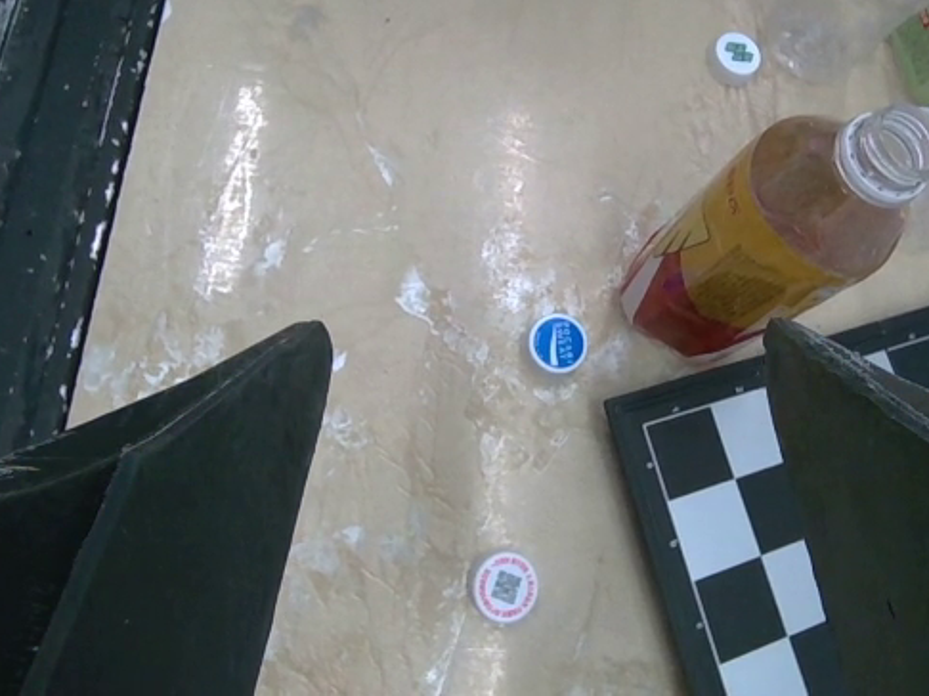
Suppose the bottle at <801, 217> and a cup placed at the exact middle of the image trade positions. Which way does the bottle at <801, 217> travel, right or left? Answer in JSON.
Answer: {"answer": "left"}
If the picture were flipped upside down, would the blue cap at <557, 337> be above the white cap at <505, 580>? Answer in JSON.
Answer: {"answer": "no"}
In standard pixel coordinates, does the bottle at <801, 217> have a smaller x-coordinate than the blue cap at <557, 337>? Answer in JSON.
Answer: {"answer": "no"}
If this photo were rotated 180 degrees, which would then sit nearer the bottom edge, the blue cap at <557, 337> or the white cap at <505, 580>? Answer in JSON.
Answer: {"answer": "the blue cap"}
